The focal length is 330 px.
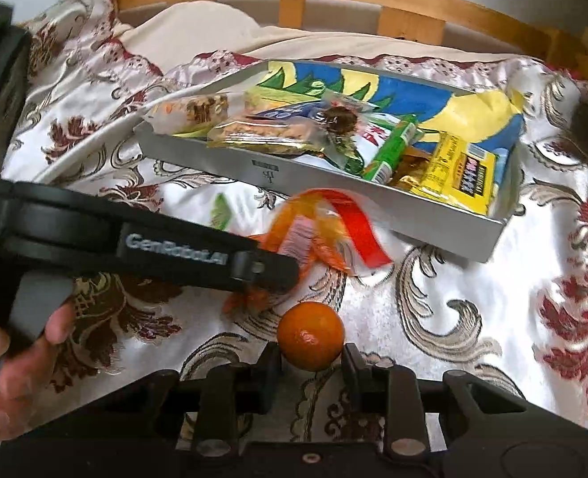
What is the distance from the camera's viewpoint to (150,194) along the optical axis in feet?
0.822

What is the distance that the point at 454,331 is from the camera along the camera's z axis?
177 mm

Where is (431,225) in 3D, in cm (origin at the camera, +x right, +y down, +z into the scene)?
(8.5, -0.9, 19.4)

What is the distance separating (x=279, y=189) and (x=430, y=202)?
0.365ft

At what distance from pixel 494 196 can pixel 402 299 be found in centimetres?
10.6

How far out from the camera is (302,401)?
144 mm

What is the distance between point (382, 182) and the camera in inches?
8.68

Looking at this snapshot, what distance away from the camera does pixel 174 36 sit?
0.497 metres

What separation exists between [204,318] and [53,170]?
230 mm

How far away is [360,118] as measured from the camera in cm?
29.0

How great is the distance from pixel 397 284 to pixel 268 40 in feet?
1.544

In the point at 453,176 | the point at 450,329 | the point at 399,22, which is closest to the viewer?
the point at 450,329

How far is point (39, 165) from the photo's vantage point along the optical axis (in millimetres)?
298

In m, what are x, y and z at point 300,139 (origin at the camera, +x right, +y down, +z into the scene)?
(0.004, -0.076, 0.246)

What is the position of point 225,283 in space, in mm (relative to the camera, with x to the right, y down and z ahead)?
(-23, 14, 107)

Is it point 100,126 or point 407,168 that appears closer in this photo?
point 407,168

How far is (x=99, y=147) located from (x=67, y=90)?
0.829ft

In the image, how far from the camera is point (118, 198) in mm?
238

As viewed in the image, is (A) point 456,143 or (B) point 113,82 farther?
(B) point 113,82

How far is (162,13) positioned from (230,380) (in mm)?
688

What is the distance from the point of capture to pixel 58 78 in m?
0.425

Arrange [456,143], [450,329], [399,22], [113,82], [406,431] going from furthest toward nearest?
[399,22], [113,82], [456,143], [450,329], [406,431]

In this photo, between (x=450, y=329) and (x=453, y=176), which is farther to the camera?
(x=453, y=176)
